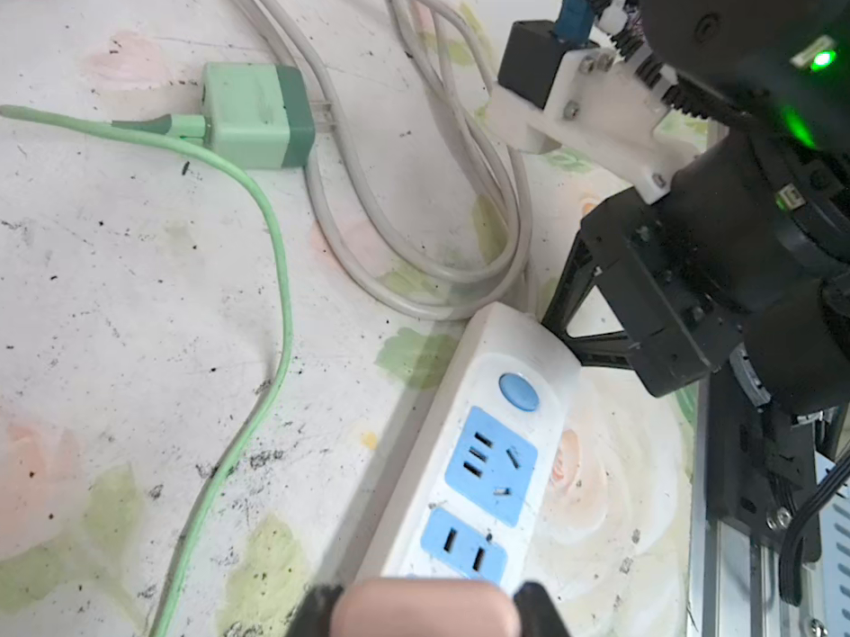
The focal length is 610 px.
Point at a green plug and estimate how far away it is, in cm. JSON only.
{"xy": [254, 124], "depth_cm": 26.5}
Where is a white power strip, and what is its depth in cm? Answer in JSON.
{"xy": [458, 521], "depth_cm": 22.4}
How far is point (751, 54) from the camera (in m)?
0.128
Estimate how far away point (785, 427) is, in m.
0.345
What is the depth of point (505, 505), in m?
0.236
